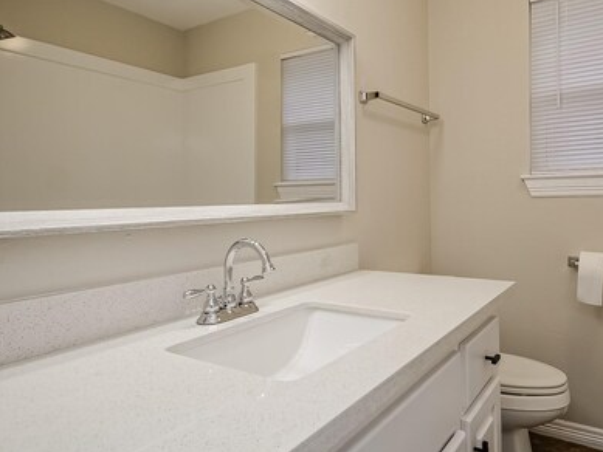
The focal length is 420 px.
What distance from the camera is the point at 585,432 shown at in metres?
1.69

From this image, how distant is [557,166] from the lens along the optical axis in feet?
5.62

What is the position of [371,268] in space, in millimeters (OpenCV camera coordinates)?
(295, 173, 1700)

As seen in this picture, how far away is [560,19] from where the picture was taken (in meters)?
1.68

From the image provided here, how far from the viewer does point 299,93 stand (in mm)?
1389

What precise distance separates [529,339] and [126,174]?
5.90ft

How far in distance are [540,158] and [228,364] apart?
161 centimetres

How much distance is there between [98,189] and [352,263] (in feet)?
2.96

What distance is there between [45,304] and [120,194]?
9.6 inches

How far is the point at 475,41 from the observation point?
1.93 metres

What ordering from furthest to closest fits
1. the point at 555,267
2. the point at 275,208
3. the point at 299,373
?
the point at 555,267 > the point at 275,208 > the point at 299,373

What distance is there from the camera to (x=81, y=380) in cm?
70

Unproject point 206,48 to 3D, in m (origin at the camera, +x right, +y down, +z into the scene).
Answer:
(-0.23, -0.45, 1.10)

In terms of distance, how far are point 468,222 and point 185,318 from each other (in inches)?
58.6

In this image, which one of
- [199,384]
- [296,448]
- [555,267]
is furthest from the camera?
[555,267]

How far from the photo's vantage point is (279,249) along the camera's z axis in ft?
4.29

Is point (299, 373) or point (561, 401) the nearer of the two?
point (299, 373)

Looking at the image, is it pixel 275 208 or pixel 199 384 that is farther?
pixel 275 208

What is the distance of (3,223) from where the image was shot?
2.57ft

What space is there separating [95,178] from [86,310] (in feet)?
0.83

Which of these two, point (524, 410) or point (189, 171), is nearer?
point (189, 171)

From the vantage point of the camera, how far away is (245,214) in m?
1.15

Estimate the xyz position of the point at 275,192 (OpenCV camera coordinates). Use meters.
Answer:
(-0.07, -0.10, 1.28)
